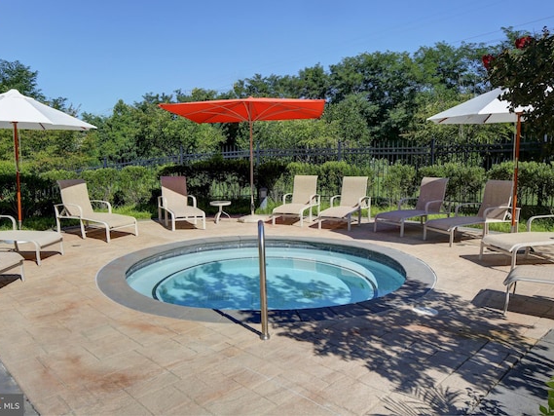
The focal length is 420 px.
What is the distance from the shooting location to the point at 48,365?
3.17 metres

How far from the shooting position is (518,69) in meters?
2.41

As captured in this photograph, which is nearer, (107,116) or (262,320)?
(262,320)

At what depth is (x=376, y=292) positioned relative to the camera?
227 inches

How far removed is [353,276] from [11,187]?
8250mm

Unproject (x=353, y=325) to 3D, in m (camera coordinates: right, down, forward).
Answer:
(0.72, 1.10, 3.92)

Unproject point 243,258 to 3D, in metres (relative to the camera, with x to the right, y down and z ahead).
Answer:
(-0.59, 0.91, 7.46)

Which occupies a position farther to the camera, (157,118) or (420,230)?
(157,118)

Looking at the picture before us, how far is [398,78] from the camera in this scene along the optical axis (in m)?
41.4

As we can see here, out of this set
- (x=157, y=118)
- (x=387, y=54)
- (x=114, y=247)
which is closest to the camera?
(x=114, y=247)

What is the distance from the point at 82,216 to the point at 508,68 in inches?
296

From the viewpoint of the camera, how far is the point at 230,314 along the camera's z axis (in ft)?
13.9

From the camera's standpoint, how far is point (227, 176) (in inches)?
480

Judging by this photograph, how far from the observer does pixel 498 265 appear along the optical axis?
6045 millimetres

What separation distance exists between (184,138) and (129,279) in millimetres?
24535

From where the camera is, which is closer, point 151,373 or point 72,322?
point 151,373

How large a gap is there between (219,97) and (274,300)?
3967cm

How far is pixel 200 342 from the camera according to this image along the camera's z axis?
11.8 feet

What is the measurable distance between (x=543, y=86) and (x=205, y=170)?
10.4 m

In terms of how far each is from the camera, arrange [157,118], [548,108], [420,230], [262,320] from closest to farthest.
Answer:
[548,108] < [262,320] < [420,230] < [157,118]

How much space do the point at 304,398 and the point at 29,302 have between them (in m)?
3.50

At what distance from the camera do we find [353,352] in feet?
11.1

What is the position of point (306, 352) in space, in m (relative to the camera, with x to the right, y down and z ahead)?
(0.24, 1.17, 3.39)
